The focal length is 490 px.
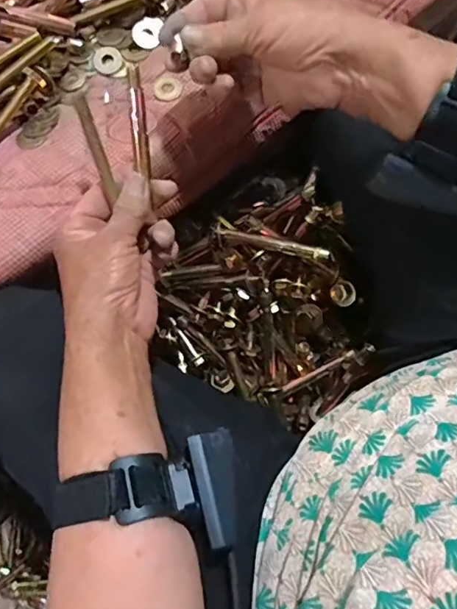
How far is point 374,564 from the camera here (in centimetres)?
25.5

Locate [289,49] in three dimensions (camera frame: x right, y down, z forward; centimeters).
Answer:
(3.9, -16.2, 31.1)

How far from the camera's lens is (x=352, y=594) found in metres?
0.249

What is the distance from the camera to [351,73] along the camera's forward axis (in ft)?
1.032

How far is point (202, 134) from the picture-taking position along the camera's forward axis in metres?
0.418

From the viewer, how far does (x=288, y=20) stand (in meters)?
0.305

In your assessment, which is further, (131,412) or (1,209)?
(1,209)

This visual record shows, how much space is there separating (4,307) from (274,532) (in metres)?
0.248

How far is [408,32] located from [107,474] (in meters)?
0.317

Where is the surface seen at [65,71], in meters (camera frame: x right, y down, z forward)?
(-0.141, -0.201, 0.422)

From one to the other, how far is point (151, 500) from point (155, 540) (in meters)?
0.021

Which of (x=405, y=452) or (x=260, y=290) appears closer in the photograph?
(x=405, y=452)

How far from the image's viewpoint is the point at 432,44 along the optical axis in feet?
0.983

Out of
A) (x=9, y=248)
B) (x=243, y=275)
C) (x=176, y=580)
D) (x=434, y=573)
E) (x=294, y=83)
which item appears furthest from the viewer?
(x=243, y=275)

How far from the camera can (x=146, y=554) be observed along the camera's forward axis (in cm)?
26.2

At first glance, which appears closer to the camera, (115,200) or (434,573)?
(434,573)

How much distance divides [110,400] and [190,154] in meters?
0.227

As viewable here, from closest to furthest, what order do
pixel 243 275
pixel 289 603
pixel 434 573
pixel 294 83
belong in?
pixel 434 573
pixel 289 603
pixel 294 83
pixel 243 275

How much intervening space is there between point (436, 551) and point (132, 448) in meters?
0.170

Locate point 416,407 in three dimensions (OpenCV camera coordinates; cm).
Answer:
(12.7, 7.0, 33.4)

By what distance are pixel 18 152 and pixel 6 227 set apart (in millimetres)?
69

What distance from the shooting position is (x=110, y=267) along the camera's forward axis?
320mm

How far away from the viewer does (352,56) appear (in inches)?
12.11
